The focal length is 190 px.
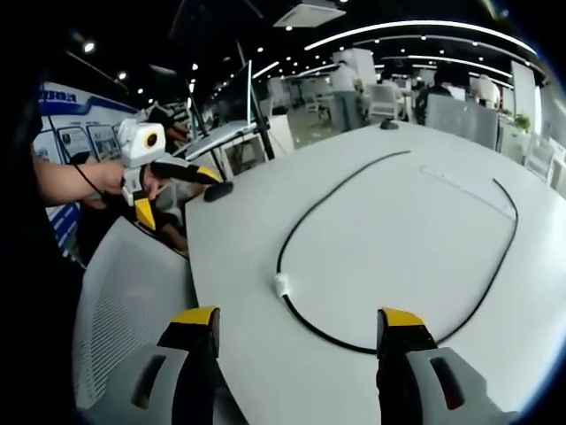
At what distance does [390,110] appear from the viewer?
215.6 cm

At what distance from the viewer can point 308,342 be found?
17.8 cm

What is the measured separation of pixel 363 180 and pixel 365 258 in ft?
0.78

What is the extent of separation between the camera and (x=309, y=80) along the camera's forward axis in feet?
13.83

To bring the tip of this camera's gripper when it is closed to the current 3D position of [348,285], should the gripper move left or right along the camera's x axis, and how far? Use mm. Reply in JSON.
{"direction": "right", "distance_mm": 70}

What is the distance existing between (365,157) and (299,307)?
0.48 metres

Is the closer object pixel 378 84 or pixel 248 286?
pixel 248 286

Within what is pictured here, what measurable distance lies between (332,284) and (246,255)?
15.4cm

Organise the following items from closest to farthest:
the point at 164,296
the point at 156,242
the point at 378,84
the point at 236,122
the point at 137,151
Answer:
the point at 137,151, the point at 164,296, the point at 156,242, the point at 236,122, the point at 378,84

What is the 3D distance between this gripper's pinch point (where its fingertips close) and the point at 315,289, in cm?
11.5

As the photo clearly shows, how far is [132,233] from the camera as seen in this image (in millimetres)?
261

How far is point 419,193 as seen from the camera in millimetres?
332

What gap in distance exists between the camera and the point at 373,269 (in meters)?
0.23

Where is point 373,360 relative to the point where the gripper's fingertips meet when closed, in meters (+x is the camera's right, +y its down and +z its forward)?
(0.082, 0.084, 0.015)

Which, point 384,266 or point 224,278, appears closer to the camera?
point 384,266

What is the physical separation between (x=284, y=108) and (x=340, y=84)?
2288 mm

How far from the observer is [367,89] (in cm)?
228.3

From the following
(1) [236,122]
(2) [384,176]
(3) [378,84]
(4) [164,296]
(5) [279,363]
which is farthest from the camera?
(3) [378,84]

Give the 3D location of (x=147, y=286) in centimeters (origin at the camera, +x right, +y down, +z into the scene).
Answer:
(-23.6, 10.8, 22.5)

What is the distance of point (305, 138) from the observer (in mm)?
3415

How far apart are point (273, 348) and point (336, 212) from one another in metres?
0.26

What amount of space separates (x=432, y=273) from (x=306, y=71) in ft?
18.98

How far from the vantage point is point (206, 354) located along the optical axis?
0.06 metres

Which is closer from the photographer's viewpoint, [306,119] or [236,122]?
[236,122]

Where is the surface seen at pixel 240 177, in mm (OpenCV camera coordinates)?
(-174, -146, 608)

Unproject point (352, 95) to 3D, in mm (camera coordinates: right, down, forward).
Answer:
(1087, -2230, 2668)

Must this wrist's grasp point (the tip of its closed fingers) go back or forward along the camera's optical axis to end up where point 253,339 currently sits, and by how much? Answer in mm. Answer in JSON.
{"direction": "forward", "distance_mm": 66}
